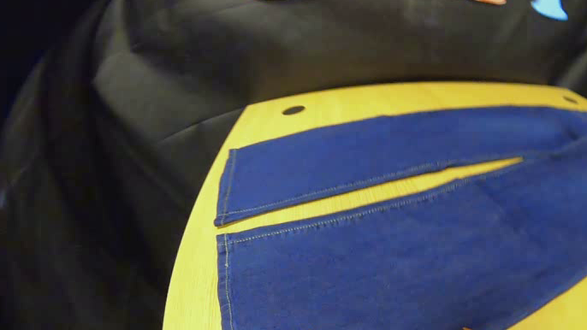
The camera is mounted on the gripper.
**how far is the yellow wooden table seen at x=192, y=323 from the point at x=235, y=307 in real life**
about 1.6 in

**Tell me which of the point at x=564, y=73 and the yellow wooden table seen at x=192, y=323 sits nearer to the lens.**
the yellow wooden table seen at x=192, y=323

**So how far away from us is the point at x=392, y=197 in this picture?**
about 9.0 in

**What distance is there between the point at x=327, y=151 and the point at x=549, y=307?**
about 11.3 in

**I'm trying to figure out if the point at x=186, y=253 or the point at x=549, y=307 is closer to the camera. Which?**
the point at x=549, y=307

